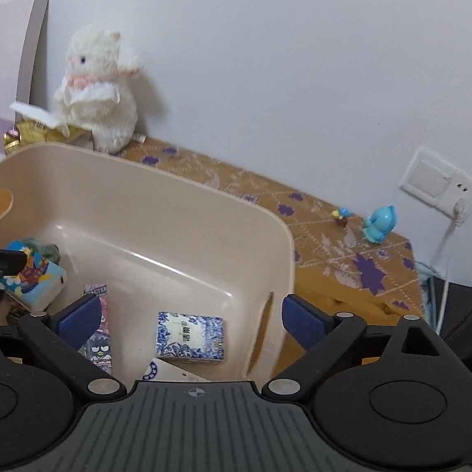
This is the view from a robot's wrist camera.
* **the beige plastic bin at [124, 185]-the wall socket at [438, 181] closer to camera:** beige plastic bin
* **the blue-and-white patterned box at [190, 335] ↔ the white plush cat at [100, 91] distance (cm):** 39.5
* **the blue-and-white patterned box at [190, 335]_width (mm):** 64
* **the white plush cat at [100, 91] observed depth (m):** 0.446
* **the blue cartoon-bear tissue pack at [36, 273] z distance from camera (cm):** 23.7
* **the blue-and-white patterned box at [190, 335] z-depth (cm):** 27.2
